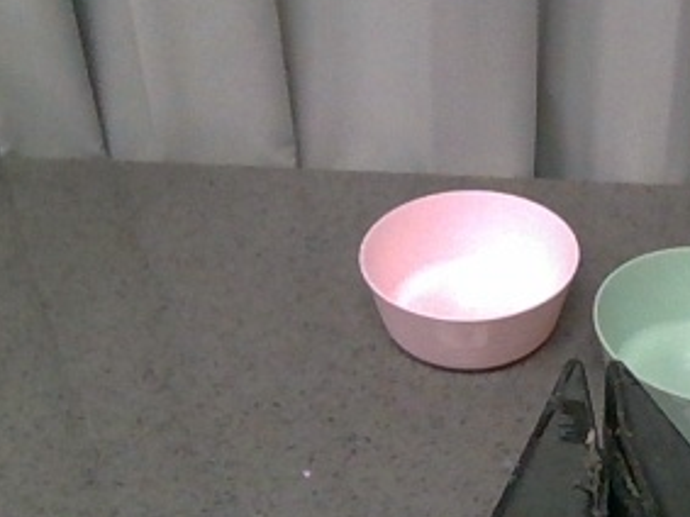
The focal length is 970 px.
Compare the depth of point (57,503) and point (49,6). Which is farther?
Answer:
point (49,6)
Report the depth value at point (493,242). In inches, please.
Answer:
23.1 inches
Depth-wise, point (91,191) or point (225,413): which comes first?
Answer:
point (225,413)
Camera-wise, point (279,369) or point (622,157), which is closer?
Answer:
point (279,369)
